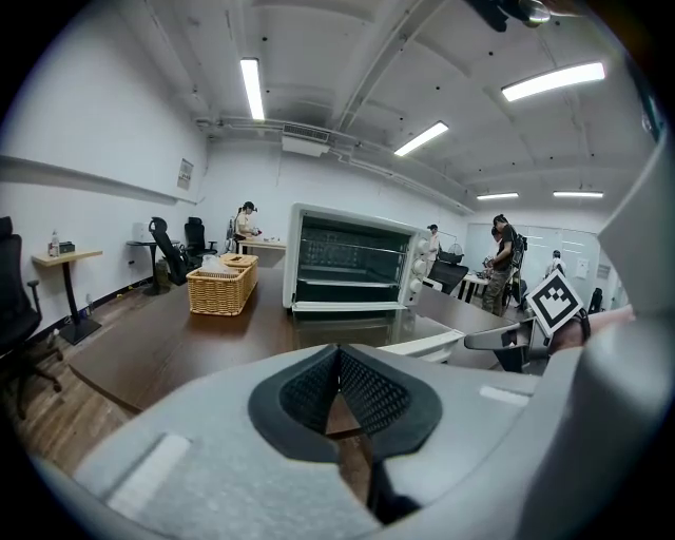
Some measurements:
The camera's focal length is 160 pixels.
Input: Could you figure out which of pixel [295, 132] and pixel [373, 157] is farther away?
Output: pixel [373, 157]
Input: I want to know how far pixel [240, 295] is from the camera.
Output: 0.35 meters
Input: Camera distance of the oven located at [352, 258]?
Output: 0.67 meters
Input: depth of pixel [200, 237]
Output: 2.92 meters
Input: checking depth order, pixel [196, 262] or pixel [355, 174] nearer the camera?
Output: pixel [196, 262]
Input: What's the distance to pixel [250, 325] from the camera position?
Output: 0.31 meters
Input: Estimate the real-world distance between pixel [240, 295] and the oven located at [352, 258].
Output: 0.45 meters
Input: Tell me the distance between pixel [373, 157] and pixel [355, 174].
Output: 0.64 meters
